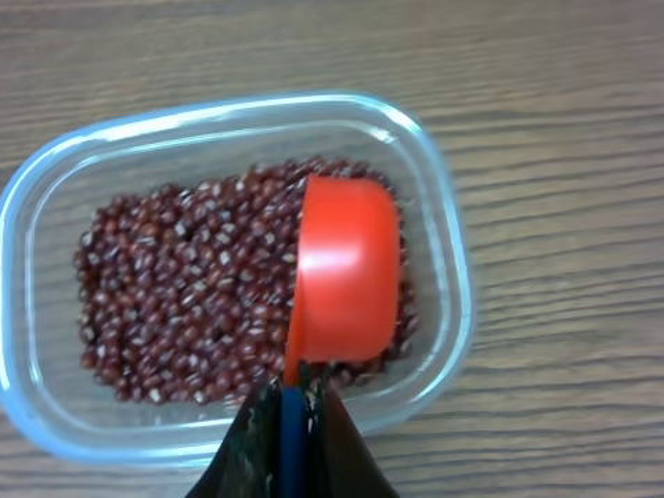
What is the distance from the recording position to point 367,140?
170mm

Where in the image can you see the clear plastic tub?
[18, 237]

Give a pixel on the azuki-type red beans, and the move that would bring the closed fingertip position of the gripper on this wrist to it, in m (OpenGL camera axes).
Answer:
(180, 299), offset (-0.052, 0.015, -0.073)

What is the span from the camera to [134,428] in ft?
0.484

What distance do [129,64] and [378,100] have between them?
0.160m

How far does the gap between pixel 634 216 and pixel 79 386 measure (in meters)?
0.260

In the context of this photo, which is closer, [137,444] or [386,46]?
[137,444]

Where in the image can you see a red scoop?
[345, 277]

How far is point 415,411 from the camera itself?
14.4cm

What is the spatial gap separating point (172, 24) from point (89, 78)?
2.16 inches

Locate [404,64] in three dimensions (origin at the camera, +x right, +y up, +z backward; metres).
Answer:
(0.039, 0.100, -0.244)

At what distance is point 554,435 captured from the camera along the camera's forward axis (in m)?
0.208

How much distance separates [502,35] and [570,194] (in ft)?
0.312

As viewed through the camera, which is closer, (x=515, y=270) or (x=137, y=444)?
(x=137, y=444)

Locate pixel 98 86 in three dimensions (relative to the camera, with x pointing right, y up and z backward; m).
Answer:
(-0.128, 0.089, -0.238)

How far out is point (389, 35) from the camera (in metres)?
0.248

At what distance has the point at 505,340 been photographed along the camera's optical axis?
0.709 ft

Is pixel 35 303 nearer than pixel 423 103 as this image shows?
Yes

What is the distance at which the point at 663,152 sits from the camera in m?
0.238

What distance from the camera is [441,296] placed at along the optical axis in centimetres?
15.0
